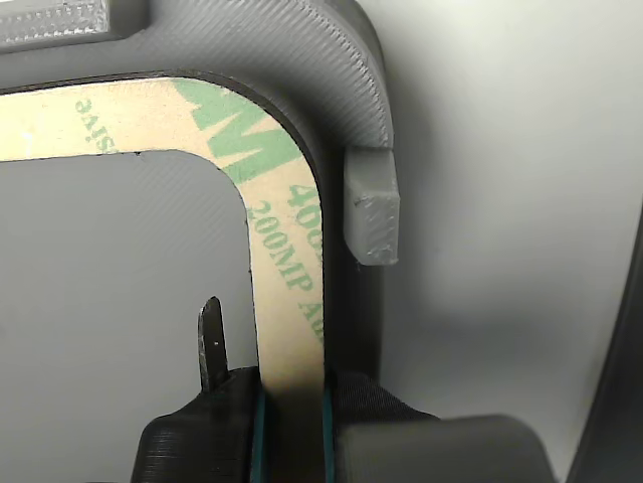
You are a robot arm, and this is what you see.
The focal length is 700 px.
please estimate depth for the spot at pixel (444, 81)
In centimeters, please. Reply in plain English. The spot at pixel (444, 81) lies at roughly 16.8 centimeters from the camera.
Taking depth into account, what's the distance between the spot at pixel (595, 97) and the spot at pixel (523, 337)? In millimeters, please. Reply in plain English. In the real scene, the spot at pixel (595, 97) and the spot at pixel (523, 337) are separated by 78 millimeters, point to point.
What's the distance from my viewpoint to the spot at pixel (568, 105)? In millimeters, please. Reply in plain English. From the viewpoint of this photo, the spot at pixel (568, 105) is 169 millimeters away.
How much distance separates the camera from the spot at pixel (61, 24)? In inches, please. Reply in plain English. The camera sees the spot at pixel (61, 24) at a depth of 3.7 inches.
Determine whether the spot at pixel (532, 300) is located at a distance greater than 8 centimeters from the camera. Yes
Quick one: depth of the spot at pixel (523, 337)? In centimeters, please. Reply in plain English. The distance between the lens and the spot at pixel (523, 337) is 20.5 centimeters.
